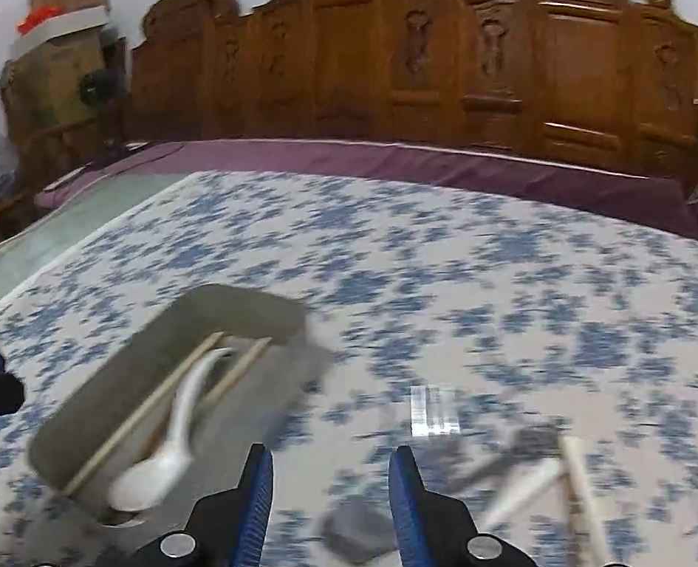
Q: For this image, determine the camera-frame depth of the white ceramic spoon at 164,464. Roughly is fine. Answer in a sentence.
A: In camera coordinates, the white ceramic spoon at 164,464 has a depth of 0.26 m.
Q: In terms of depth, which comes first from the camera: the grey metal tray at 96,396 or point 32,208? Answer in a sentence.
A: The nearer to the camera, of the grey metal tray at 96,396 and point 32,208, is the grey metal tray at 96,396.
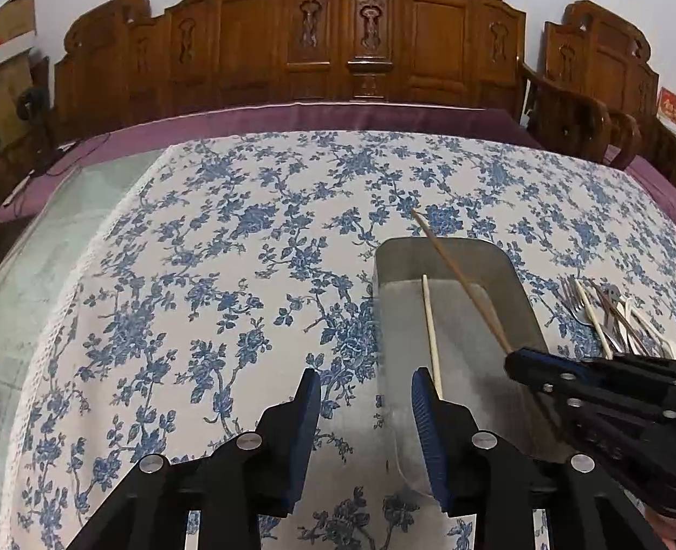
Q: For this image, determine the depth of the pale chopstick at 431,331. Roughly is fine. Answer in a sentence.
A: In camera coordinates, the pale chopstick at 431,331 has a depth of 0.28 m.
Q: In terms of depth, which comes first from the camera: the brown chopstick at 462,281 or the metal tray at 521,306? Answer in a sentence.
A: The nearer to the camera, of the brown chopstick at 462,281 and the metal tray at 521,306, is the metal tray.
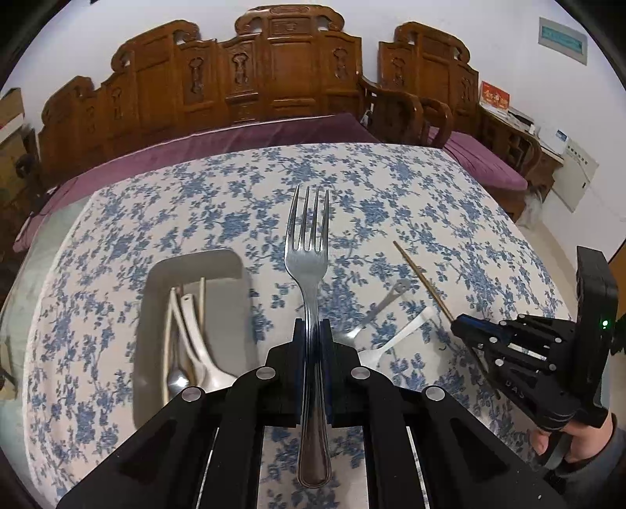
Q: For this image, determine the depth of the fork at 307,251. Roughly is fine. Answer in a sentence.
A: In camera coordinates, the fork at 307,251 has a depth of 0.14 m.
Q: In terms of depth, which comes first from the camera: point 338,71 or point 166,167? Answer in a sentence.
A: The nearer to the camera, of point 338,71 and point 166,167, is point 166,167.
